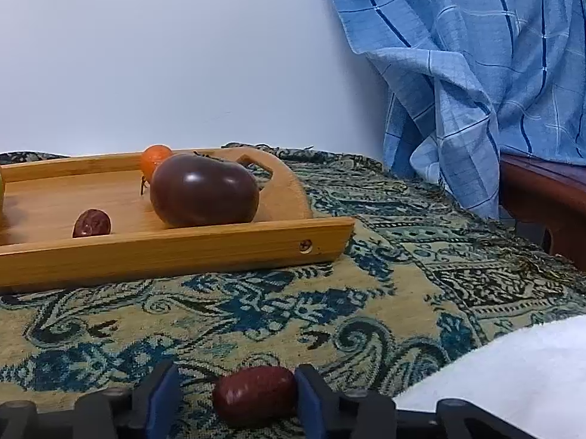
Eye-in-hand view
How long is the dark purple fruit at [194, 191] physically?
Answer: Roughly 6.4 cm.
The wooden tray at [273, 242] — depth?
Answer: The depth is 25.1 cm.
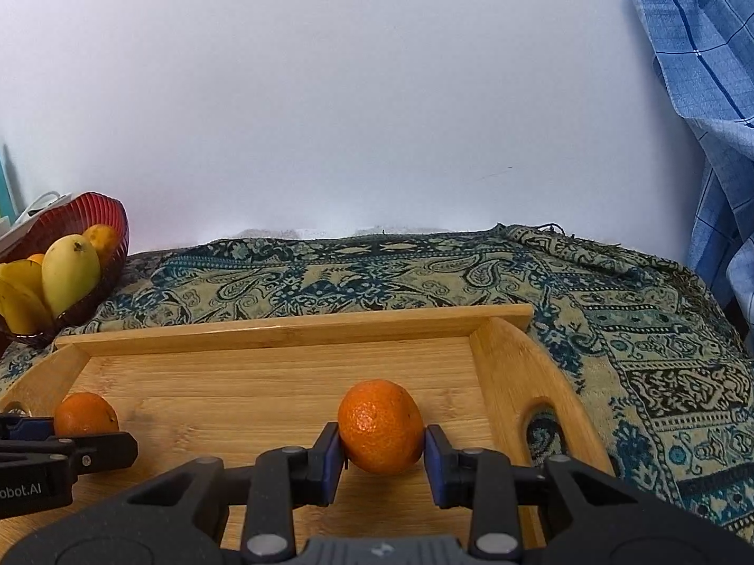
The tray at [234, 392] — depth?
Answer: The depth is 22.8 cm.
